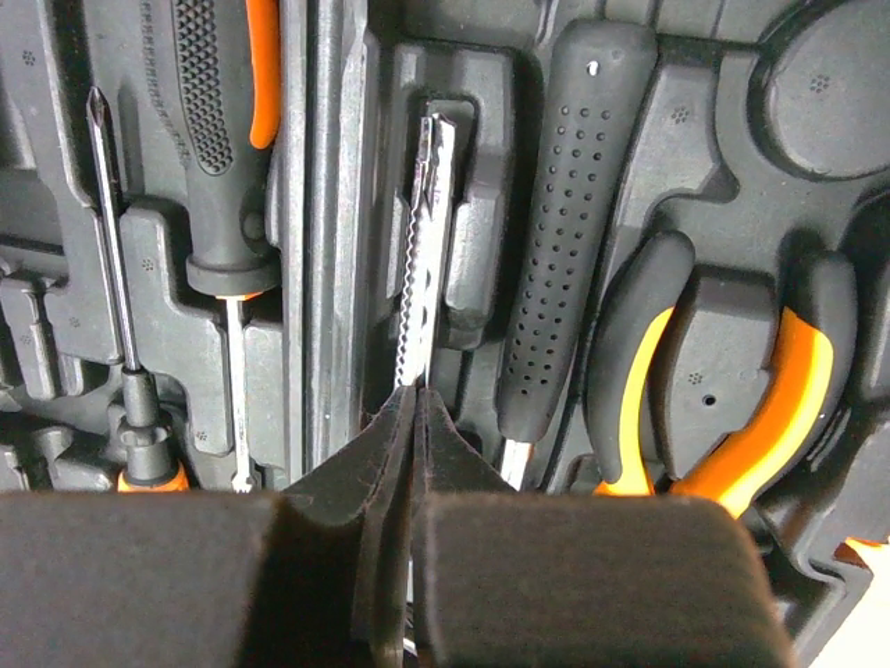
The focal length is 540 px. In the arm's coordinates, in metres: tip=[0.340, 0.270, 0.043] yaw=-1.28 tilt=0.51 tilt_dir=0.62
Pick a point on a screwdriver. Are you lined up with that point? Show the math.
Screwdriver: at (153, 469)
Where the gripper would land: (429, 373)
Error right in the image ≈ -0.093 m
Error up in the image ≈ -0.039 m
Image right, in the arm's axes = (cos(yaw), sin(yaw)) = (cos(-1.28), sin(-1.28)) = (0.287, -0.958)
Image up, in the arm's axes = (-sin(yaw), cos(yaw)) = (0.958, 0.287)
Move = error right × image right + error up × image up = -0.093 × (0.287, -0.958) + (-0.039) × (0.958, 0.287) = (-0.064, 0.078) m
New position = tip + move = (0.340, 0.270) + (-0.064, 0.078) = (0.276, 0.348) m
Length of the move = √((-0.064)² + 0.078²) = 0.101 m
Lined up (within 0.02 m)? 0.101 ≥ 0.02, so no
